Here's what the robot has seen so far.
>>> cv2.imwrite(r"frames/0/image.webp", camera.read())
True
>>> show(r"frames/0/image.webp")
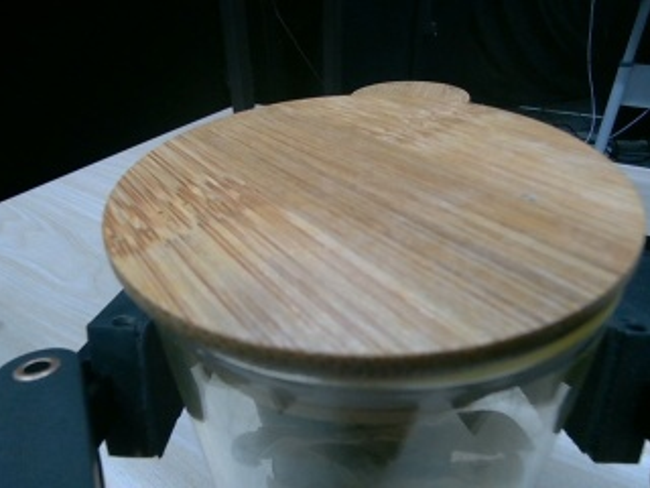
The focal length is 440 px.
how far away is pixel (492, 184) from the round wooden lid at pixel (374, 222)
About 22 millimetres.

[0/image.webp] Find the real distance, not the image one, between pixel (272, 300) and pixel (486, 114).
About 68 millimetres.

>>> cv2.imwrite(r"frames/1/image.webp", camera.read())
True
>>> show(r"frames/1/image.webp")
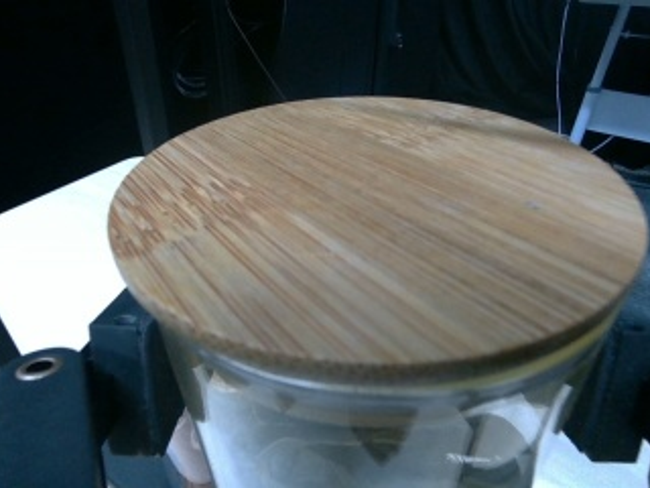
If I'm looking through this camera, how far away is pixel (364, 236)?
About 63 millimetres.

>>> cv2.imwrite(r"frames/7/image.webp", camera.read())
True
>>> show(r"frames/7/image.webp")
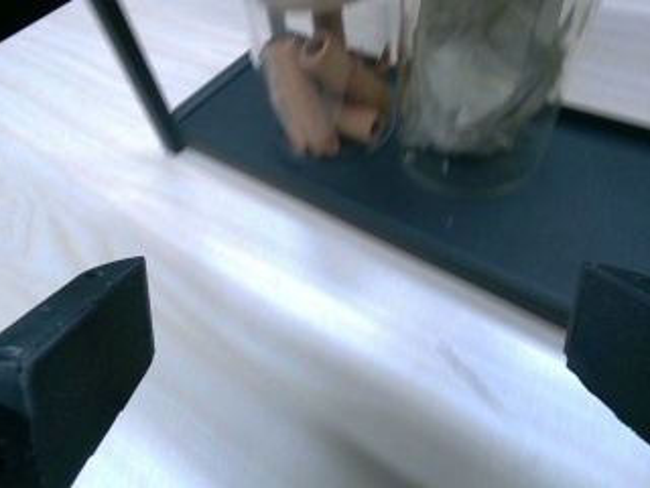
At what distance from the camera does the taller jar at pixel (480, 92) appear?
About 165 millimetres.

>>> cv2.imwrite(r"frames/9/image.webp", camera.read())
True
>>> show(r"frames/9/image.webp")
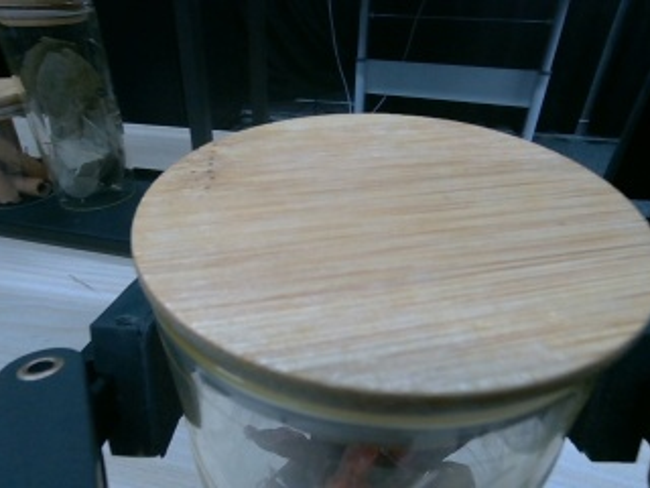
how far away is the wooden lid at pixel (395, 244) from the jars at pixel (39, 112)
About 349 millimetres.

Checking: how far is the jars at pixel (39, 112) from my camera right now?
About 318 millimetres.

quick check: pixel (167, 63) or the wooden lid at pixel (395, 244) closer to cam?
The wooden lid at pixel (395, 244).

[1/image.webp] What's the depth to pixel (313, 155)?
About 84 millimetres.

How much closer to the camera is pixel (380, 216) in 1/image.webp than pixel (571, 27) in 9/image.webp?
1781 millimetres.

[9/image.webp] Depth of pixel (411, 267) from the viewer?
About 61 millimetres.

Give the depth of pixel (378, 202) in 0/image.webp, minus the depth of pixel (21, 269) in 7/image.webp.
-156 millimetres.

